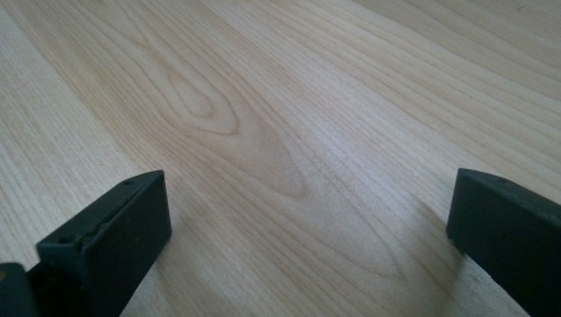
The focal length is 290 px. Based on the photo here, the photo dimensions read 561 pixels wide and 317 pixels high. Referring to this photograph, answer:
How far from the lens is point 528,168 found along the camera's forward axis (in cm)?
10.6

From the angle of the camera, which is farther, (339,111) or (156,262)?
(339,111)

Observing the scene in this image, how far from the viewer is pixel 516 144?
0.111m

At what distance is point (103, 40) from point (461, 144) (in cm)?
16.6

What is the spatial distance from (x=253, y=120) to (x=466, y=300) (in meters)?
0.094

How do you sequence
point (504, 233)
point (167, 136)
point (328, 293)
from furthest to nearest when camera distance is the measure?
point (167, 136) → point (328, 293) → point (504, 233)

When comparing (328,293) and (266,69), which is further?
(266,69)

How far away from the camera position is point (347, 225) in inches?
3.82

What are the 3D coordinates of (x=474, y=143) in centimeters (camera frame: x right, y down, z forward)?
(7.5, -0.6, 11.1)

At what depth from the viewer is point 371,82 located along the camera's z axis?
0.125m

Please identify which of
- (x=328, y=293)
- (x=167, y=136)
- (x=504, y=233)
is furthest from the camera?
(x=167, y=136)

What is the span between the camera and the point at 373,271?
90 mm

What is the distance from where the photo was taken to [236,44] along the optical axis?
136 millimetres

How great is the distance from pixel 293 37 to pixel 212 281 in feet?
0.367

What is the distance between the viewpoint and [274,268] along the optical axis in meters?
0.091

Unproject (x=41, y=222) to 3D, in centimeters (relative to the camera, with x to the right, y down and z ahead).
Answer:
(-8.2, 2.2, 9.8)

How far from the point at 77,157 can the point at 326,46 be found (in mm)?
115

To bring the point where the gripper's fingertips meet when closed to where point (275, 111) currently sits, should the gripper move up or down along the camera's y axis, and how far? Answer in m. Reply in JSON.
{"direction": "up", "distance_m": 0.026}

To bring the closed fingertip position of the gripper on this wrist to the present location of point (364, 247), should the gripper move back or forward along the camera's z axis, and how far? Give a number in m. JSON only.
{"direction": "back", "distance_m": 0.019}

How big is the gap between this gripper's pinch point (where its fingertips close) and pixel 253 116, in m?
0.031

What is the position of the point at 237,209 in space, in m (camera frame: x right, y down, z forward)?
(-0.015, 0.018, 0.100)

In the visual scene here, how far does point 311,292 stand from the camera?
0.088m

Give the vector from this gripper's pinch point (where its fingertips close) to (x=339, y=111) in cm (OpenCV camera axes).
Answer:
(1.6, -2.6, 0.6)

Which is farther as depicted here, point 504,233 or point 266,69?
point 266,69

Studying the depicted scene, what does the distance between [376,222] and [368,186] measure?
0.51 inches

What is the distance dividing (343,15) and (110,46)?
115 mm

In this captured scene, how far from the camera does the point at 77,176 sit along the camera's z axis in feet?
0.347
